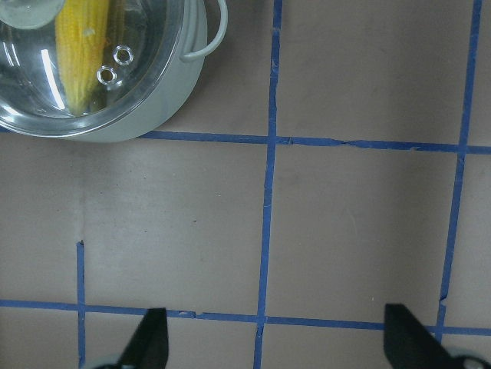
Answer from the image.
### What's the distance between the gripper's fingertips and the lid in millimetres?
Looks like 319 millimeters.

### how far is the corn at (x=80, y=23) away from the gripper tips
(Unit: millimetres)
About 335 millimeters from the corn.

